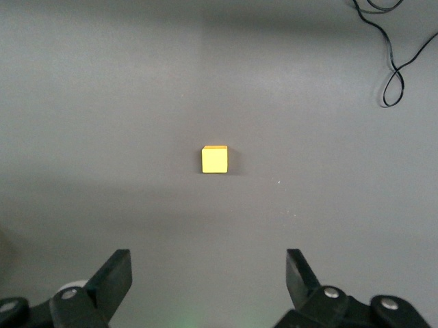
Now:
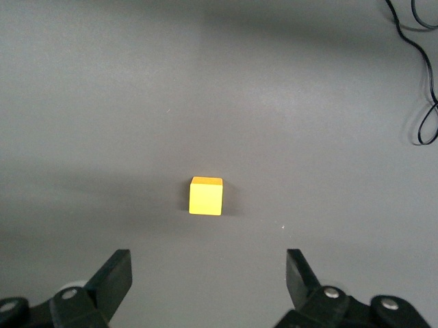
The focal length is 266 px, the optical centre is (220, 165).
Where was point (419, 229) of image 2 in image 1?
[393, 178]
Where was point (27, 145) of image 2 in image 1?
[79, 131]
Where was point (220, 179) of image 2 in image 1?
[225, 146]
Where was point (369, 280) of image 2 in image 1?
[354, 223]
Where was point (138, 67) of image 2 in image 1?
[156, 64]
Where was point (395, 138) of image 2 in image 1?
[365, 103]
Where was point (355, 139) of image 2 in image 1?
[332, 106]
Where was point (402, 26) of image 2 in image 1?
[362, 11]
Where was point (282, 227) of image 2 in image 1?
[278, 182]
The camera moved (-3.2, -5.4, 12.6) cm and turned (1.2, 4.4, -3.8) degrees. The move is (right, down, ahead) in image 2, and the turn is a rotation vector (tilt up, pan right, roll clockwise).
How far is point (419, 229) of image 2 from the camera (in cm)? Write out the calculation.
Match in image 1: (393, 178)
Lens distortion: small
With the camera's turn undone = (393, 178) rotated by (-1.2, -4.4, 3.8) degrees = (364, 193)
Shift in x = 364 − 419 = -55 px
Pixels from centre = 364 − 220 = 144 px
Depth = (focal length × move right − pixels from centre × move ahead) / shift = (266 × (-3.2) − 144 × 12.6) / (-55) = (-851.2 − 1814.4) / (-55) = -2665.6 / (-55) = 48.5 cm
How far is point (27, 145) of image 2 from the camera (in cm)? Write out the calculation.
Match in image 1: (79, 131)
Lens distortion: small
With the camera's turn undone = (79, 131) rotated by (-1.2, -4.4, 3.8) degrees = (55, 125)
Shift in x = 55 − 27 = 28 px
Pixels from centre = 55 − 220 = -165 px
Depth = (focal length × move right − pixels from centre × move ahead) / shift = (266 × (-3.2) − (-165) × 12.6) / 28 = (-851.2 − (-2079)) / 28 = 1227.8 / 28 = 43.9 cm
